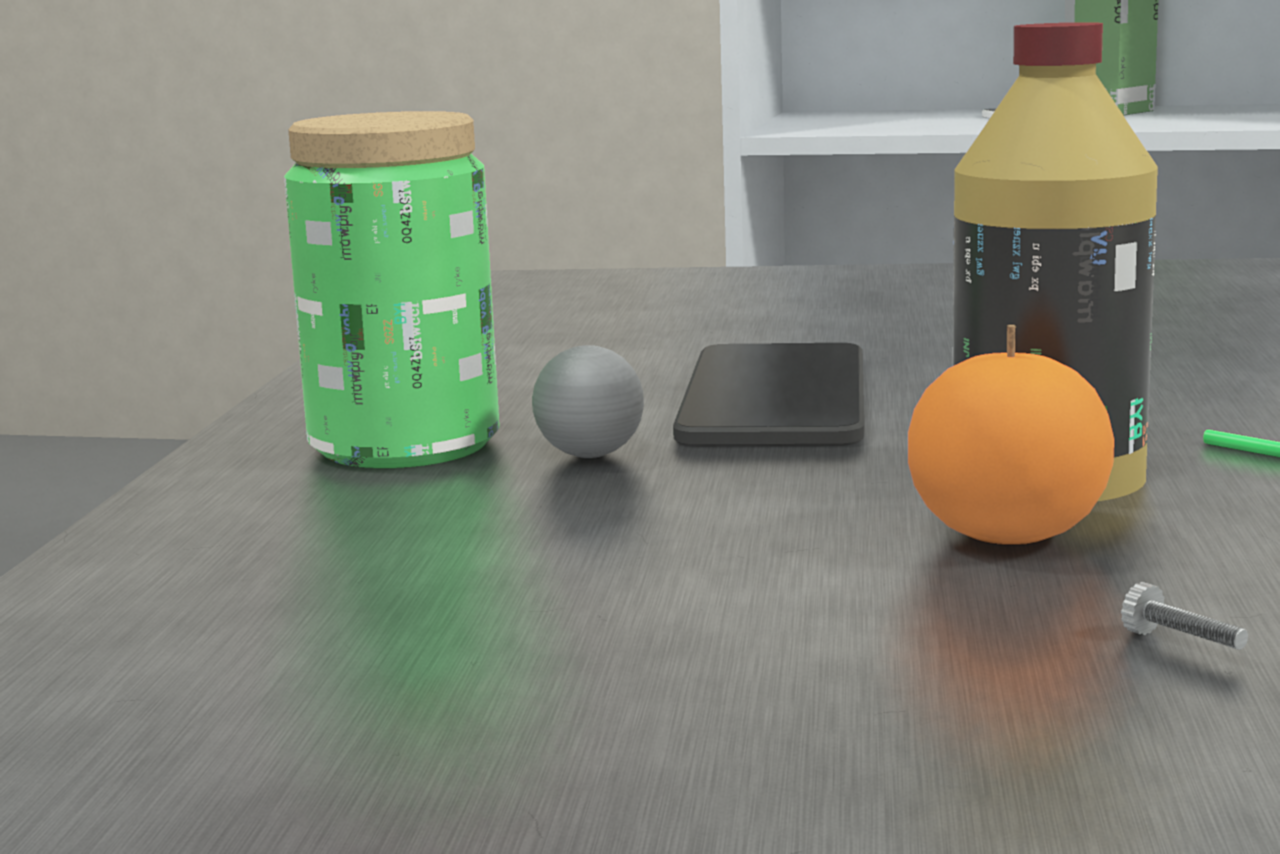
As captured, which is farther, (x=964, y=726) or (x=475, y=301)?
(x=475, y=301)

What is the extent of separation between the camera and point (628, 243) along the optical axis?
159.19 inches

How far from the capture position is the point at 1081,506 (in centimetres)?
56.2

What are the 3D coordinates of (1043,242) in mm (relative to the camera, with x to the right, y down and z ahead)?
(136, -62, 599)

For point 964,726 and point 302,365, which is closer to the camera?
point 964,726

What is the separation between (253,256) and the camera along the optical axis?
4263 mm

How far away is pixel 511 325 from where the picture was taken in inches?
37.85

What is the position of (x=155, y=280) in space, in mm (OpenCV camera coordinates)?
(-1183, -358, 4339)

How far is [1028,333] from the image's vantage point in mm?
609

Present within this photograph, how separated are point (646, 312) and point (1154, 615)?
52.0cm

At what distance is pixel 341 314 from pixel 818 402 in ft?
0.66

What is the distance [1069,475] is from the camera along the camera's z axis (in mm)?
552

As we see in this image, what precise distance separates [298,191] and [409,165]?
4.5cm

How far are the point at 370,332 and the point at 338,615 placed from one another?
0.545ft

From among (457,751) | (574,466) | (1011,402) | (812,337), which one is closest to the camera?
(457,751)

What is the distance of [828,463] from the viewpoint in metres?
0.68

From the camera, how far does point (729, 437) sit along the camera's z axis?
706 mm
